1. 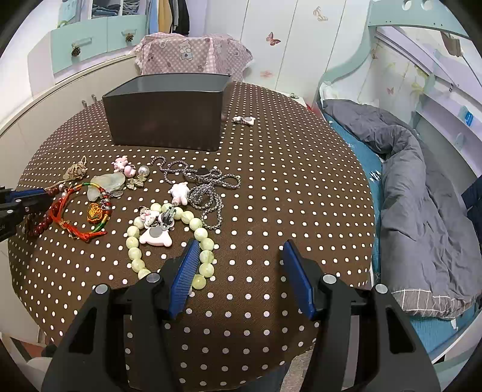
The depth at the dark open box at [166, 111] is 6.3 in.
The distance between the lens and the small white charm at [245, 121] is 9.7 in.
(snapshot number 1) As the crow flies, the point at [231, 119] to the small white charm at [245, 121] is 0.9 in.
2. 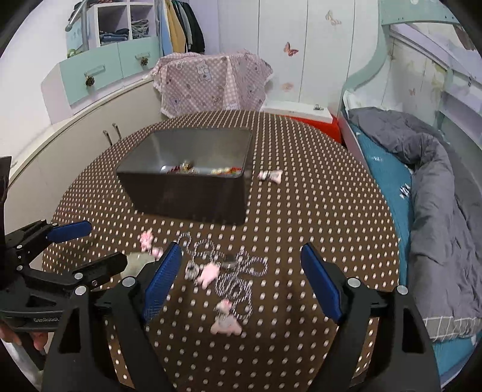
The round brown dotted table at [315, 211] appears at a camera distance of 8.1 in.
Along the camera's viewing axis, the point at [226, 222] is 7.7 in out.
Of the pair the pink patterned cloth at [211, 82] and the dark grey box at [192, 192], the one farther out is the pink patterned cloth.
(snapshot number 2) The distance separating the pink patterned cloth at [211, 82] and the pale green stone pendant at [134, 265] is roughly 39.1 in.
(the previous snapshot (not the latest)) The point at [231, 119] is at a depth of 10.1 in.
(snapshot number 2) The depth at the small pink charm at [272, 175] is 9.6 in.
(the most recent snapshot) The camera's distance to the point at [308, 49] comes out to 42.6 in.
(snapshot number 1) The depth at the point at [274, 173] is 7.3 in.
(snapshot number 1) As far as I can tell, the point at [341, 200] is 6.9 in from the camera.
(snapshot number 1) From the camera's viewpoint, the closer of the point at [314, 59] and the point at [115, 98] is the point at [115, 98].
